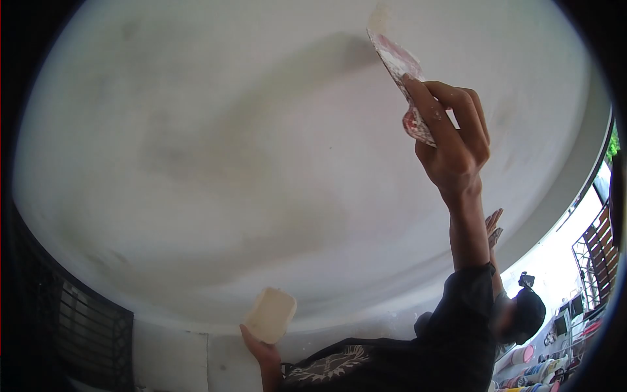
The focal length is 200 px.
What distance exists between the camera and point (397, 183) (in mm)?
343

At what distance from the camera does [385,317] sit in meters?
1.260

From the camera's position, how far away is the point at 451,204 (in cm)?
20.1

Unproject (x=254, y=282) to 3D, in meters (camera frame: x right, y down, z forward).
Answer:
(-0.186, 0.236, 0.524)

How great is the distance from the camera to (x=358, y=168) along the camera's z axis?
305 millimetres

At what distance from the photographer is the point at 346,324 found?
1.140 metres

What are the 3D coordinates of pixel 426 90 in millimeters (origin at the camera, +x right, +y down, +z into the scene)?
(86, -88, 126)

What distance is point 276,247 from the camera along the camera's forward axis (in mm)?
427

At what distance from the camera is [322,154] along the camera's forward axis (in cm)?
27.3

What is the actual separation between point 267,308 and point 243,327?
0.080 metres

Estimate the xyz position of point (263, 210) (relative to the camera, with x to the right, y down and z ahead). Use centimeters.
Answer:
(-9.4, 1.8, 33.1)

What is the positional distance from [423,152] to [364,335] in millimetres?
1458

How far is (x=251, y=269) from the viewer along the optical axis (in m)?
0.476

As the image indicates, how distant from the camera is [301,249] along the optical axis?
1.504ft
